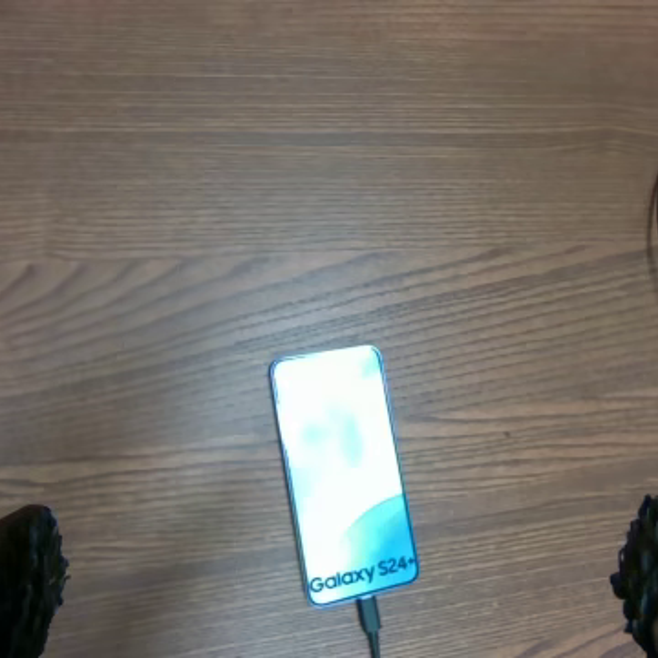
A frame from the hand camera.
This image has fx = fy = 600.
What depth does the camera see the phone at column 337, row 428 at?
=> 15.3 in
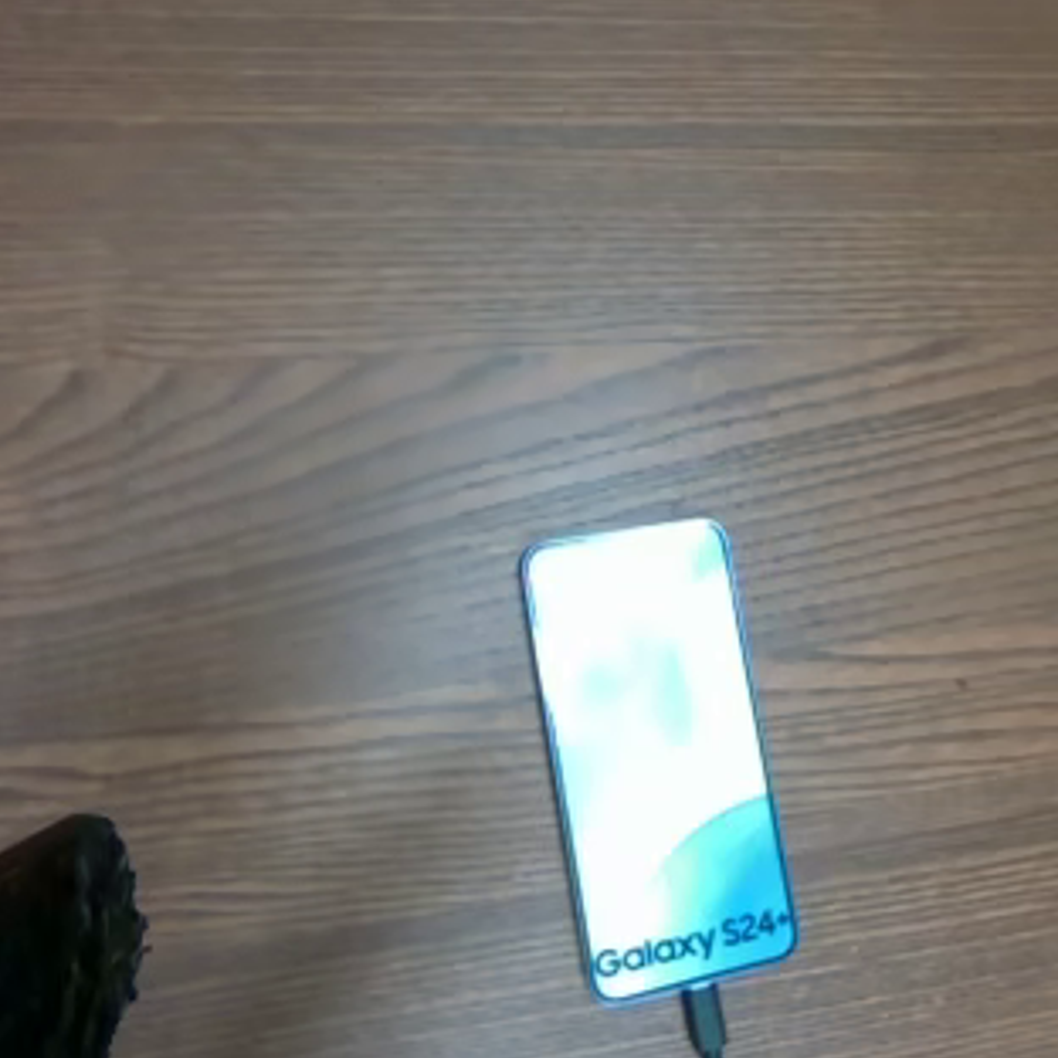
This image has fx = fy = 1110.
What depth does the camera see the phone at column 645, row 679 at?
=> 15.3 in
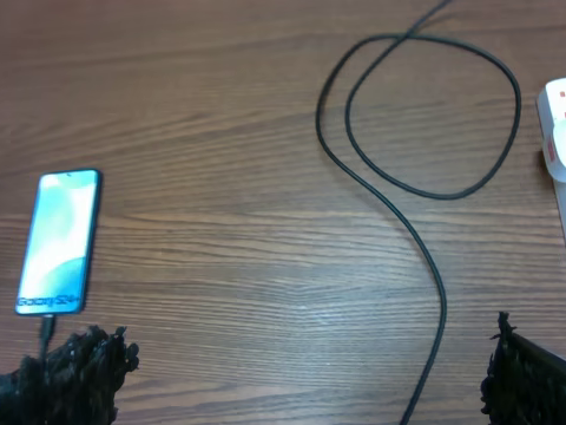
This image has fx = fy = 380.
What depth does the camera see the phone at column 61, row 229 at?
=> 16.4 in
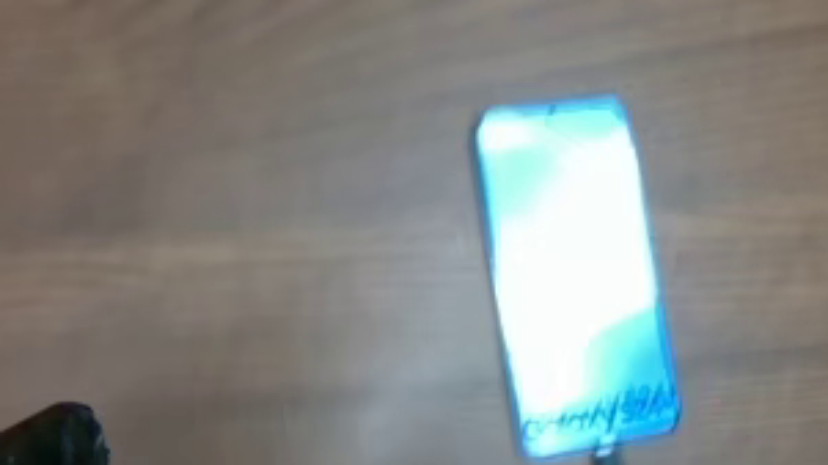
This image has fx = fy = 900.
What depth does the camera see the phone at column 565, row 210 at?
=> 16.6 in
